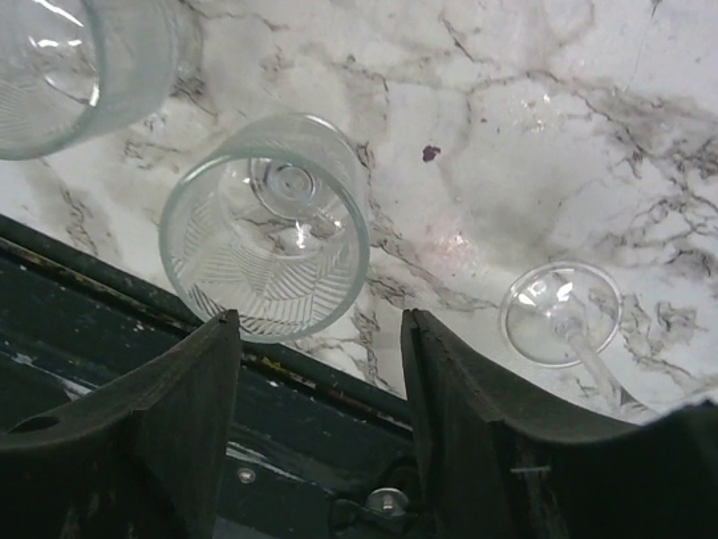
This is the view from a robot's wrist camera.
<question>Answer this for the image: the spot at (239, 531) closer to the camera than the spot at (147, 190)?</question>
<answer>No.</answer>
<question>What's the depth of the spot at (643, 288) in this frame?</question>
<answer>About 29.6 centimeters.</answer>
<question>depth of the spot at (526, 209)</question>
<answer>About 27.7 centimeters.</answer>
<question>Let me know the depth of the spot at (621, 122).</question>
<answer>About 25.8 centimeters.</answer>
